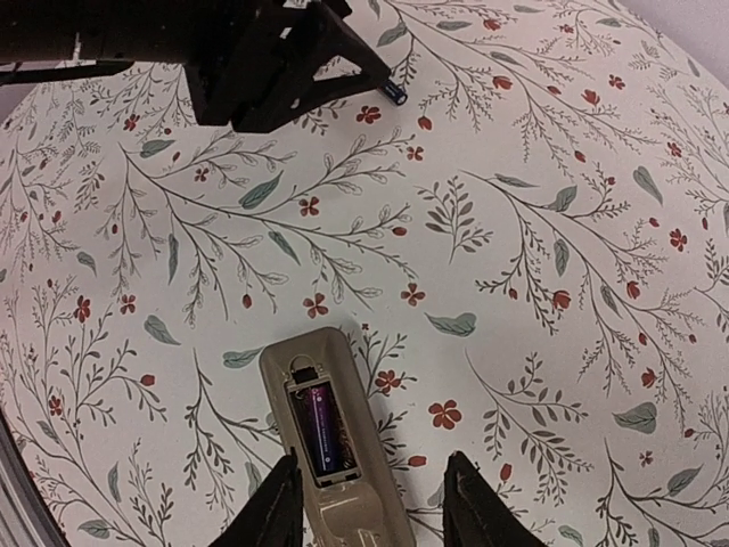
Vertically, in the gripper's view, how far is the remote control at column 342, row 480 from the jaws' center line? About 7.6 centimeters down.
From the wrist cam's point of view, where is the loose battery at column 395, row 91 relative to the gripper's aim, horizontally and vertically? Approximately 2.0 centimeters to the right and 9.3 centimeters up.
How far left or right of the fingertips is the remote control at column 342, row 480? Probably 1.3 centimeters to the left.
